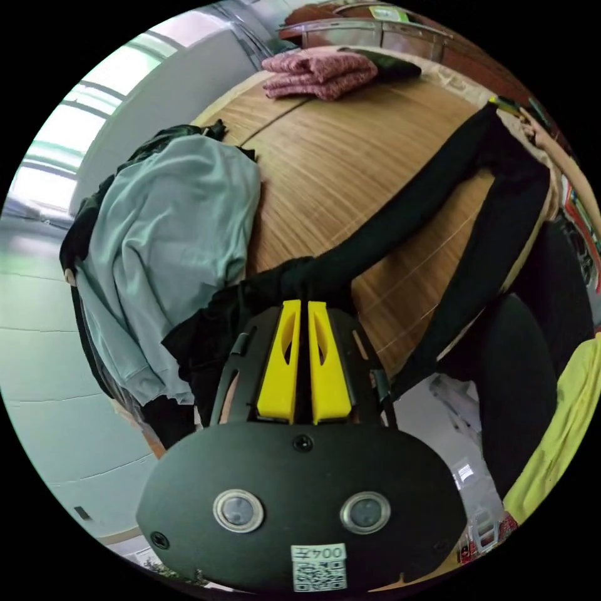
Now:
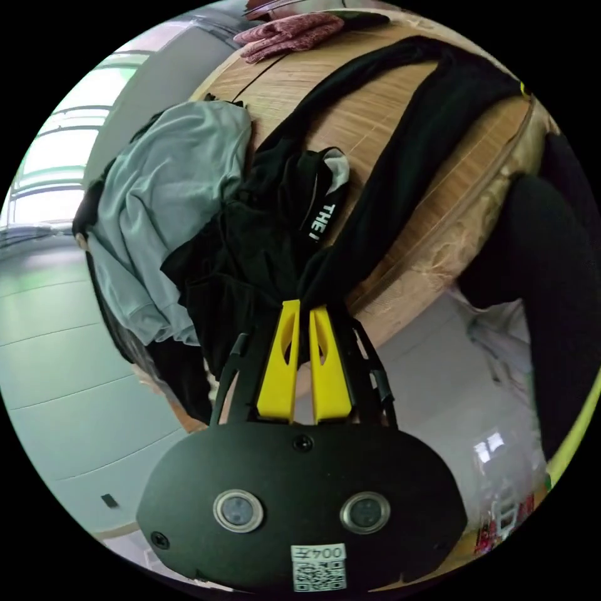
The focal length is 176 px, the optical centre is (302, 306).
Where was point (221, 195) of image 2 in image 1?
[226, 274]
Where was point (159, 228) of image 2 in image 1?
[158, 293]
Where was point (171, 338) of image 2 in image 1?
[164, 395]
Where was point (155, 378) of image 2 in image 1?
[138, 419]
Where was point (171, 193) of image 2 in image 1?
[172, 256]
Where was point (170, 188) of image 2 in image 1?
[171, 250]
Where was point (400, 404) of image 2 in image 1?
hidden
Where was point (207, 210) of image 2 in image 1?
[210, 284]
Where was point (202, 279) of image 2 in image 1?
[208, 366]
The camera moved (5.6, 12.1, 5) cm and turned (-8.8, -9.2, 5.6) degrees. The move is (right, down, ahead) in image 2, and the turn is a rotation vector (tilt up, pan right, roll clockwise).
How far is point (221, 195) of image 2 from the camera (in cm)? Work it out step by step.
Match in image 1: (226, 274)
Lens distortion: too large to triangulate
Depth by eye ≈ 29.8 cm
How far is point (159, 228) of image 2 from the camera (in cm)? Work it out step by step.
Match in image 1: (158, 293)
Lens distortion: too large to triangulate
Depth by eye ≈ 29.1 cm
